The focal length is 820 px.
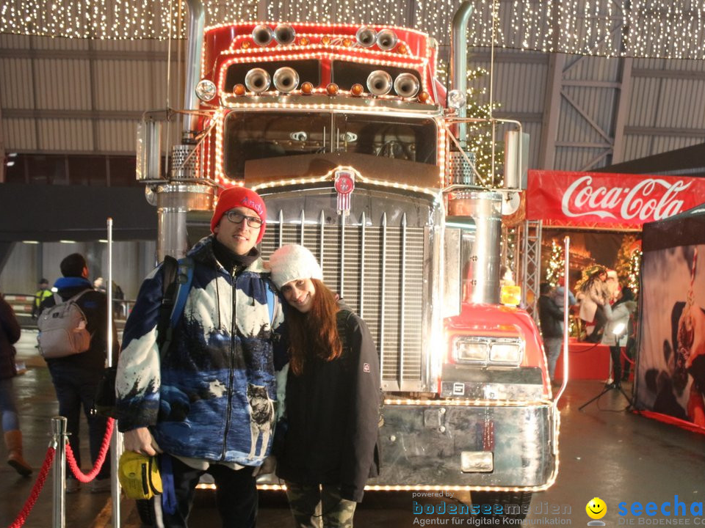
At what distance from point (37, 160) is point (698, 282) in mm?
24359

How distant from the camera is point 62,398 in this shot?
263 inches

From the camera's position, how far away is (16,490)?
6.59m

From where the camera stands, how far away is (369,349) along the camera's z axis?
12.5 ft

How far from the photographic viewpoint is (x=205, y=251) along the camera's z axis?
3555mm

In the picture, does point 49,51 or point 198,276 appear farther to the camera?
point 49,51

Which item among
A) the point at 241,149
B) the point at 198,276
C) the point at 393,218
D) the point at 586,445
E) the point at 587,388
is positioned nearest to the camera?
the point at 198,276

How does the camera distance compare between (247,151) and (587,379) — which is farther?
(587,379)

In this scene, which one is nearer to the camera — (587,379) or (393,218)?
(393,218)

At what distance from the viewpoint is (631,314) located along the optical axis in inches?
560

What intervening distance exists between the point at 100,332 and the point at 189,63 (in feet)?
9.33

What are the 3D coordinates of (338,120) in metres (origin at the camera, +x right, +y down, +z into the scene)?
(-0.12, -1.20, 6.86)

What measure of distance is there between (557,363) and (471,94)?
19.6 ft

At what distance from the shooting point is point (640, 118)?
27.4 meters

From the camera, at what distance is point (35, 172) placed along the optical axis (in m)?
28.7

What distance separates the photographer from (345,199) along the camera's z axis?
5411 millimetres

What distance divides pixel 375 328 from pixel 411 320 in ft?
0.80

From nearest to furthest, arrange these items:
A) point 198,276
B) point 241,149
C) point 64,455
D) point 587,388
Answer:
1. point 198,276
2. point 64,455
3. point 241,149
4. point 587,388

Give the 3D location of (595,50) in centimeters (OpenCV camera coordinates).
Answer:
(571, -502, 1928)

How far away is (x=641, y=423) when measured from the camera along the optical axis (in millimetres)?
10389

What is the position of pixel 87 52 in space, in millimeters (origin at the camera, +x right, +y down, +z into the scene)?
(-8347, -6680, 25998)

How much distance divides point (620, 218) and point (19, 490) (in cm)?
1189

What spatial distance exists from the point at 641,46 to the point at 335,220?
16.1 metres
